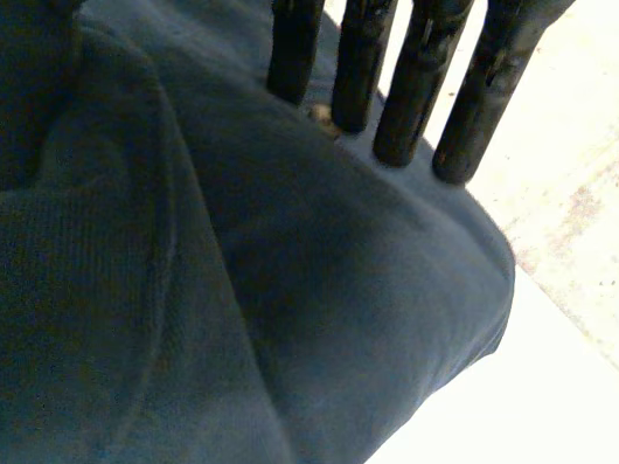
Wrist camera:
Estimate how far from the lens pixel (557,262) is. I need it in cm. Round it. 58
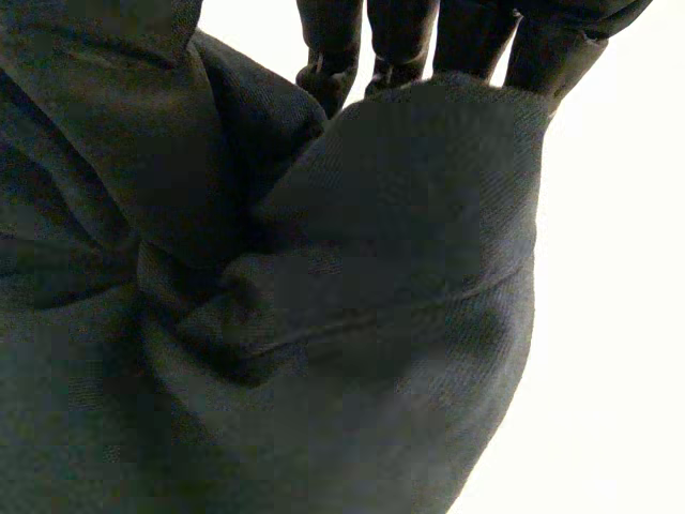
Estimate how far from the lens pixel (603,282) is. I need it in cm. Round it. 49
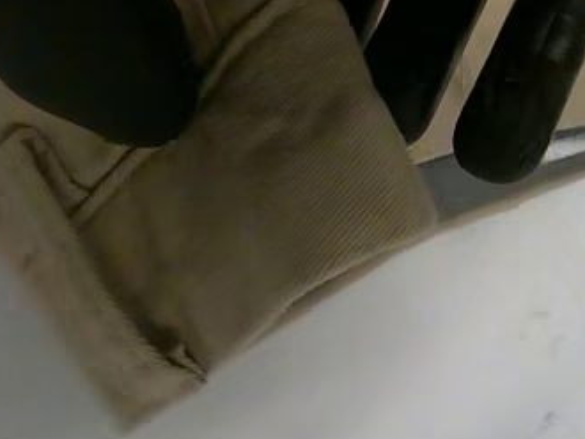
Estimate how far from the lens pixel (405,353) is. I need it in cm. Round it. 22
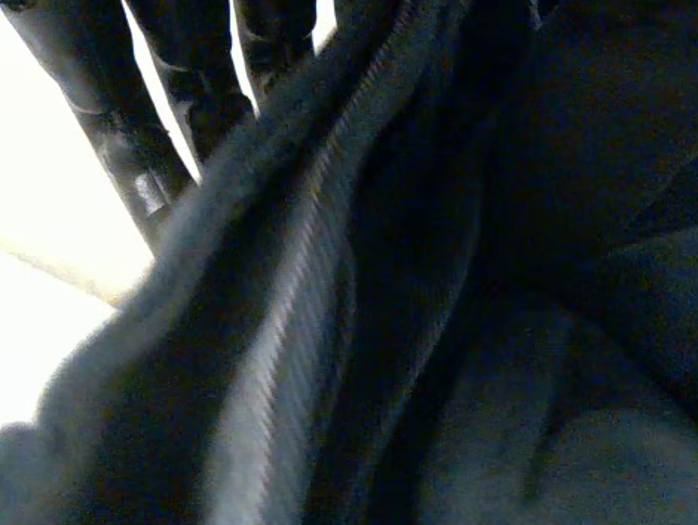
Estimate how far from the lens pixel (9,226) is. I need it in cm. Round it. 48
